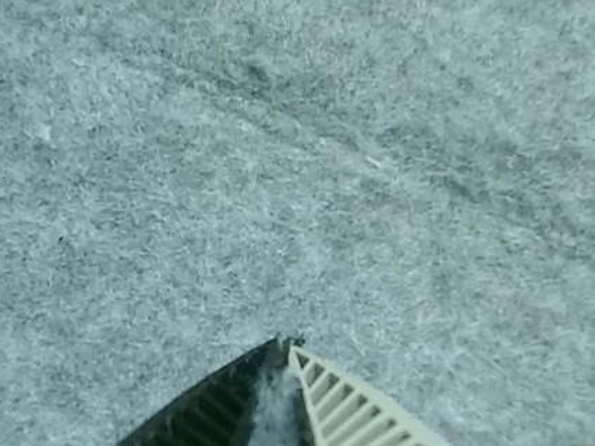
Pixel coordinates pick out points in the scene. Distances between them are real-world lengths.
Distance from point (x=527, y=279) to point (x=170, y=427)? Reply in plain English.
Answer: They're about 9.8 centimetres apart.
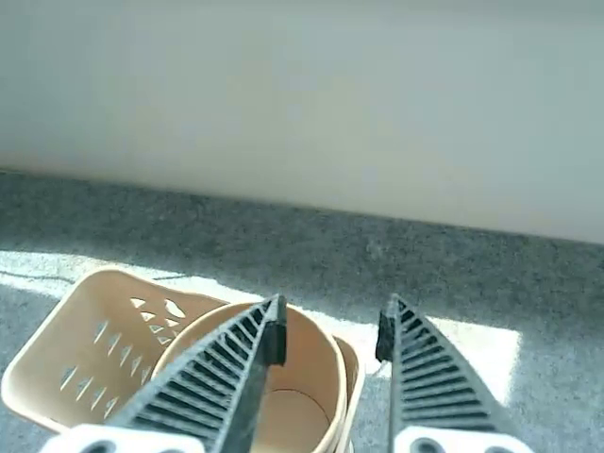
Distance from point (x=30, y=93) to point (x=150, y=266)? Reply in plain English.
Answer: They're about 20.5 centimetres apart.
